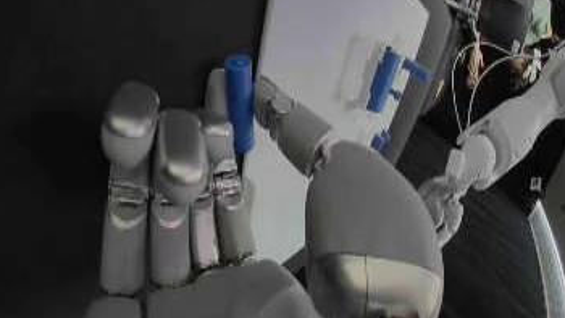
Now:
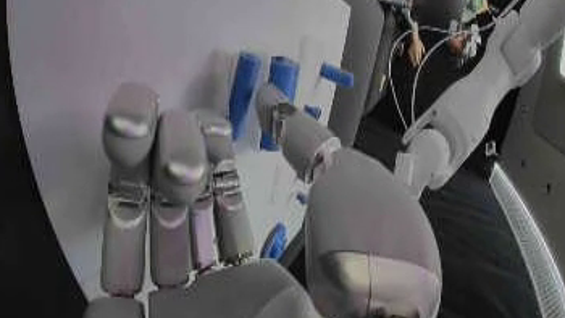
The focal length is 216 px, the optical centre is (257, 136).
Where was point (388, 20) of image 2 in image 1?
[454, 26]
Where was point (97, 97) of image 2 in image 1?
[297, 44]
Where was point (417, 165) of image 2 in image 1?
[467, 163]
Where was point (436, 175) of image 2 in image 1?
[481, 177]
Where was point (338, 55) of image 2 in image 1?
[413, 53]
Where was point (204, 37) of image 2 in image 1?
[350, 22]
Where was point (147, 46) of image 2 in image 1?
[326, 19]
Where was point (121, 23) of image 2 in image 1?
[318, 1]
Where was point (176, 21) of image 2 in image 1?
[340, 8]
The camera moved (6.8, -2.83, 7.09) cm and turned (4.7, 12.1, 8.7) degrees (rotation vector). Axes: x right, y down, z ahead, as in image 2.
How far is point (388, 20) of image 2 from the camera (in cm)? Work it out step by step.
Match in image 1: (454, 26)
Lens distortion: too large to triangulate
Depth ≈ 120.7 cm
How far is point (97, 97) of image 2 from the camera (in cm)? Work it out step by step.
Match in image 1: (297, 44)
Lens distortion: too large to triangulate
Depth ≈ 8.9 cm
